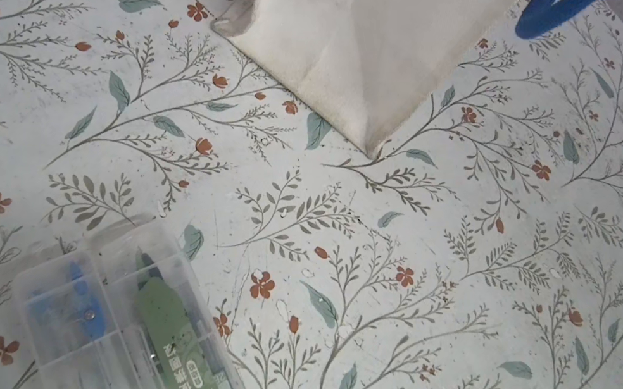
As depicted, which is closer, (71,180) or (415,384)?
(71,180)

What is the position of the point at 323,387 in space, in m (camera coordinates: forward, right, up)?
(0.248, 0.005, -0.104)

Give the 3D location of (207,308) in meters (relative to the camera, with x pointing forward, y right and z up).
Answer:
(0.228, -0.059, -0.059)

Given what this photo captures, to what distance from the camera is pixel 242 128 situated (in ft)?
0.945

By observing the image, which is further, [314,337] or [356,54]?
[356,54]

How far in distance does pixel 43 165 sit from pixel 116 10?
0.122 metres

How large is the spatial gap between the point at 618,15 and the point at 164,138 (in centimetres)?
57.6

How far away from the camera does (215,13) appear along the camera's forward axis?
316 millimetres

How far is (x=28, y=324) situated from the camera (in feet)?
0.598

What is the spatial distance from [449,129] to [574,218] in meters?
0.120

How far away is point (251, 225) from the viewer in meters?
0.265

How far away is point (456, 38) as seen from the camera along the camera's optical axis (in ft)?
0.826

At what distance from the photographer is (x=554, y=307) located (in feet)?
1.127

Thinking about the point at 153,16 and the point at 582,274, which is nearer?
the point at 153,16

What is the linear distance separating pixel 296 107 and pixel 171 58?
0.311 feet

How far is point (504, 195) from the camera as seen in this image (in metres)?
0.367

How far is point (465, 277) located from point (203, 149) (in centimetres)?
19.8

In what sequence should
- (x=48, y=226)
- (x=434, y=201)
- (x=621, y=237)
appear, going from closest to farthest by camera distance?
(x=48, y=226) → (x=434, y=201) → (x=621, y=237)

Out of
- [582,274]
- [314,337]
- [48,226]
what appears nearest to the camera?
[48,226]

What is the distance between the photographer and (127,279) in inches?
8.22

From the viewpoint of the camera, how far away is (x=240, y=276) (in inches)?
9.88

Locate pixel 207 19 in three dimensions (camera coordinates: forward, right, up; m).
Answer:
(0.311, -0.079, 0.123)

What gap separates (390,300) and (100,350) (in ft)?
0.587
